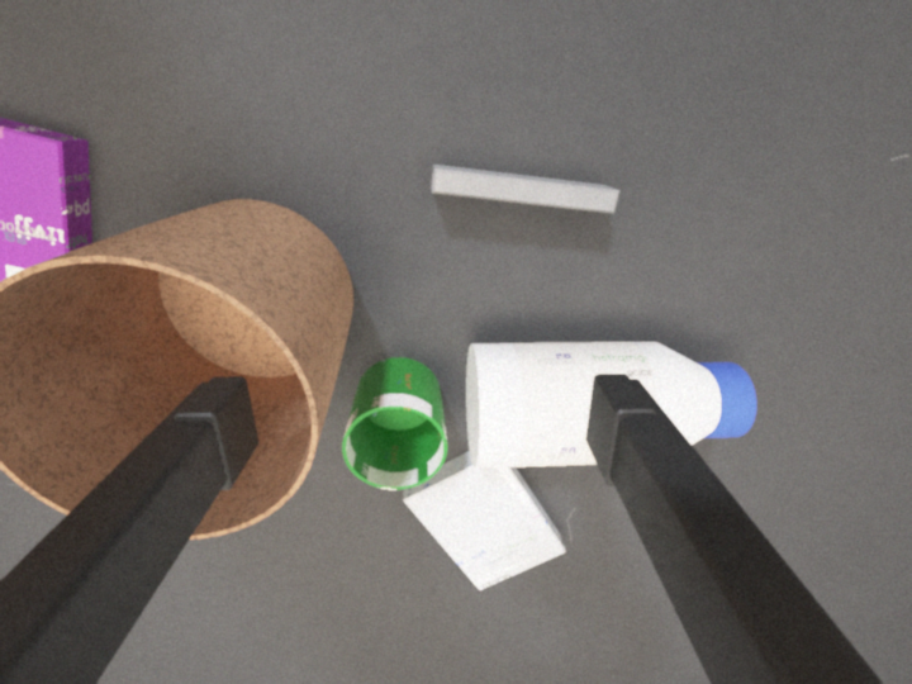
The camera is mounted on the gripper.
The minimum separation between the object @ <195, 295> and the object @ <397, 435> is 0.6 inches.
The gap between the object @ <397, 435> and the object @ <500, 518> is 1.0 inches.
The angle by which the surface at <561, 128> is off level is 0°.
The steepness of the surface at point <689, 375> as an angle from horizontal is 62°.
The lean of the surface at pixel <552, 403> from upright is 57°.
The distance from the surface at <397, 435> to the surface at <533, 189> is 4.6 inches.
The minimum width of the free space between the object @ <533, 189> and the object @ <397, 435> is 2.7 inches.
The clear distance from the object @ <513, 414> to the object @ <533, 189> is 1.9 inches.
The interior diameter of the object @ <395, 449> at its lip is 1.4 inches.
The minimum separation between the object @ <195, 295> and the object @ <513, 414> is 1.8 inches.
